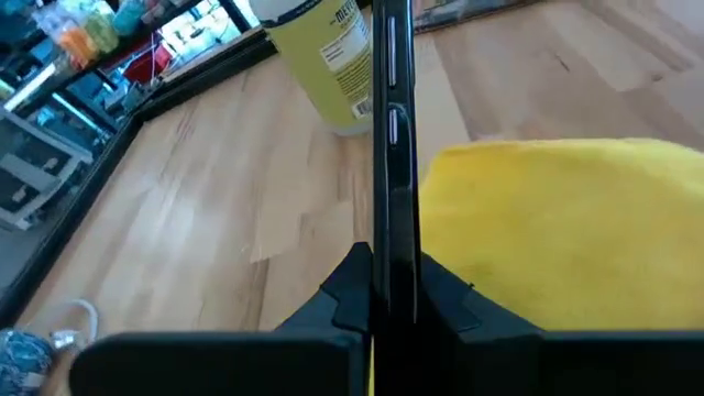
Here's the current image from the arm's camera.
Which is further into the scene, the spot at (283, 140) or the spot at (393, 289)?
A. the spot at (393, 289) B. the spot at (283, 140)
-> B.
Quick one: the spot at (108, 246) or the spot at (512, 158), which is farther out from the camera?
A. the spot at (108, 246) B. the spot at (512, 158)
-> A.
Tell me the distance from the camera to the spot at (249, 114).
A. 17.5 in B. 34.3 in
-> A.
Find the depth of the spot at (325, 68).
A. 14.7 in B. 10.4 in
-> B.
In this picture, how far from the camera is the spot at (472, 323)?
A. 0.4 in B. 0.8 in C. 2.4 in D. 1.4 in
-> C.
